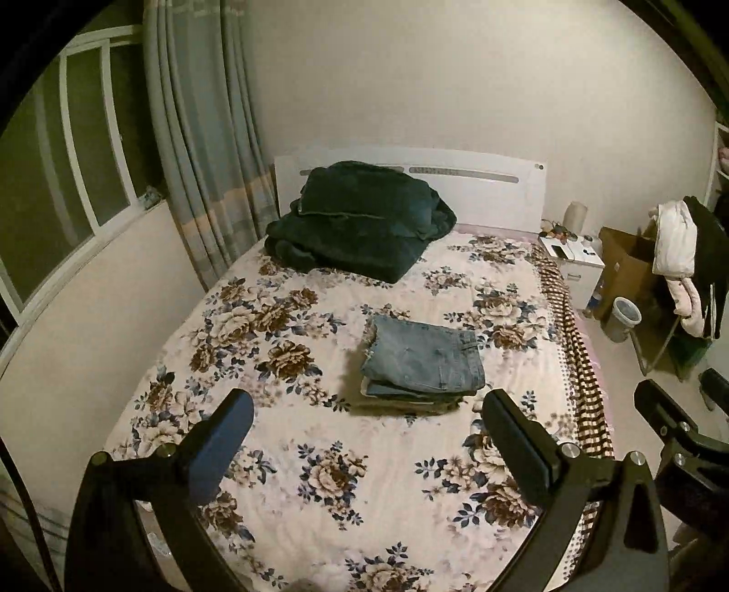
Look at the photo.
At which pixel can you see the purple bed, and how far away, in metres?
not in view
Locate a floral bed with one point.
(346,492)
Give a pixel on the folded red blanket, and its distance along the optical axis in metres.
folded red blanket not found
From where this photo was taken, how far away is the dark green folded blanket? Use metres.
1.29 m
